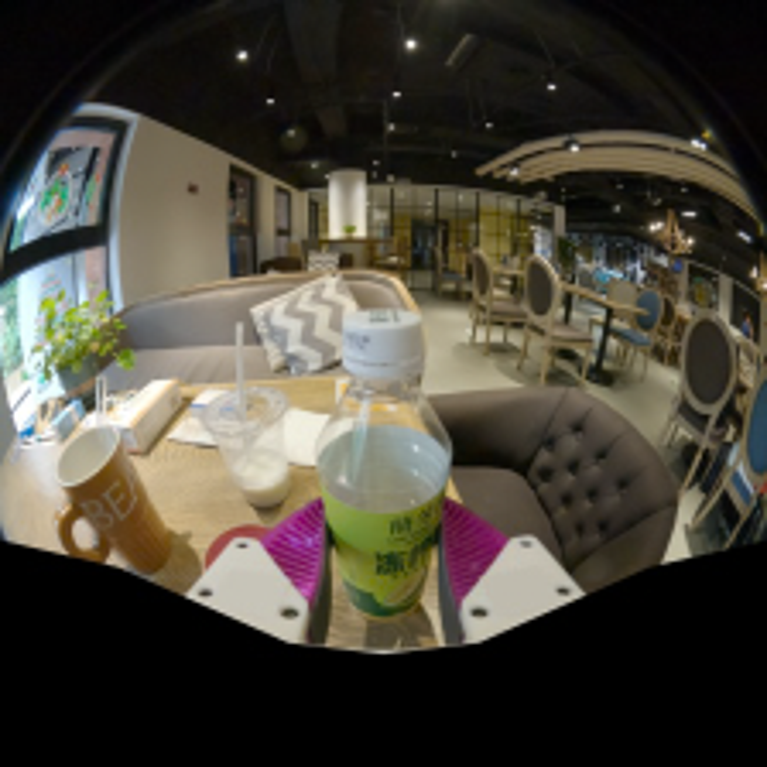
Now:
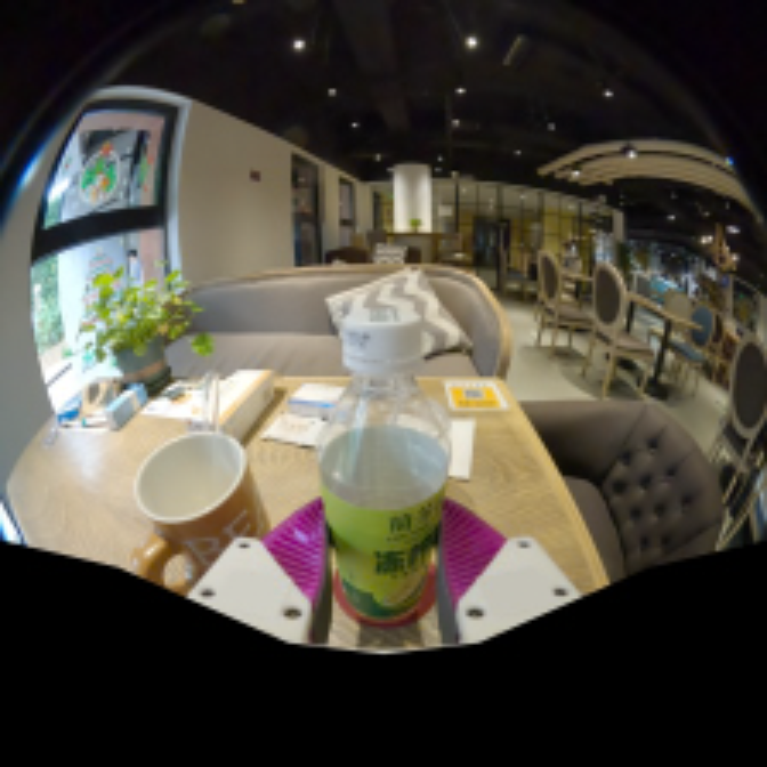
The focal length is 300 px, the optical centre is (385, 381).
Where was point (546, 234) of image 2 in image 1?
[482, 233]
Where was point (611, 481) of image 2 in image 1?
[536, 468]
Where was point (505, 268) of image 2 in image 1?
[440, 269]
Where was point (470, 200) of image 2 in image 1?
[407, 203]
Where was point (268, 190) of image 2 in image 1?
[205, 202]
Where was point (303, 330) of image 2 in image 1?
[230, 341]
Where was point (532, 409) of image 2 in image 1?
[441, 402]
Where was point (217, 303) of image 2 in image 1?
[152, 319]
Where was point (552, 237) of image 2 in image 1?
[491, 236]
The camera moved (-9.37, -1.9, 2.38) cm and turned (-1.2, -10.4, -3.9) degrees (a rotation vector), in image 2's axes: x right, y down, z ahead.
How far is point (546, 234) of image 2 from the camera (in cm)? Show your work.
In image 1: (482, 233)
Lens distortion: too large to triangulate
Estimated depth ≈ 513.7 cm
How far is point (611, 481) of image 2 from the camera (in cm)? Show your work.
In image 1: (536, 468)
Lens distortion: too large to triangulate
Estimated depth ≈ 55.2 cm
